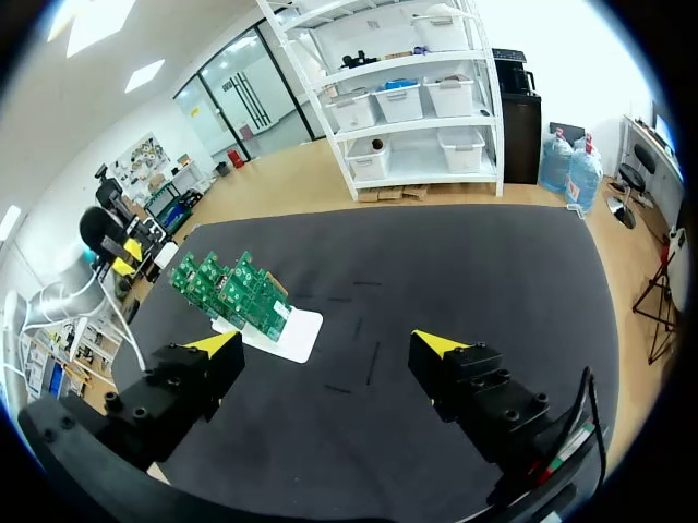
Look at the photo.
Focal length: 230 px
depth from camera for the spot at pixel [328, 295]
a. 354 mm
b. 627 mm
a. 354 mm
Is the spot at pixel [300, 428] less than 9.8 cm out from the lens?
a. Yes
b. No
b. No
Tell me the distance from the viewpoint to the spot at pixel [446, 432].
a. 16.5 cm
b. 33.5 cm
a. 16.5 cm
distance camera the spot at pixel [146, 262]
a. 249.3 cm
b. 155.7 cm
a. 249.3 cm
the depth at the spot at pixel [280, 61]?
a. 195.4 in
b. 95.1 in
b. 95.1 in
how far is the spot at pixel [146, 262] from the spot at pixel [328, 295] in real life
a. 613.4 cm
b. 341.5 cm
b. 341.5 cm
